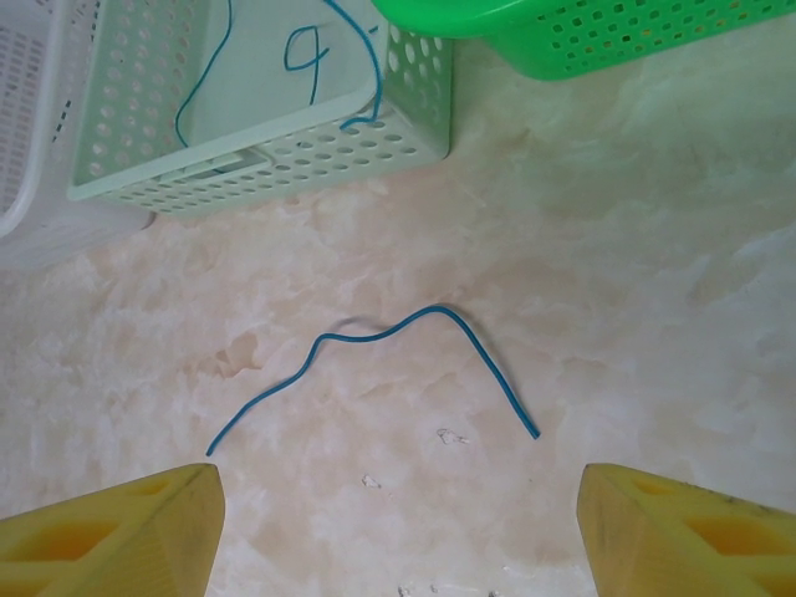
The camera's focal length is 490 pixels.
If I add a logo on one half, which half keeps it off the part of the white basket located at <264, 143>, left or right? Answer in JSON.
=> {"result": "right"}
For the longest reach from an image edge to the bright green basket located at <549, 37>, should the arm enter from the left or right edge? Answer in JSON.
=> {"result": "left"}
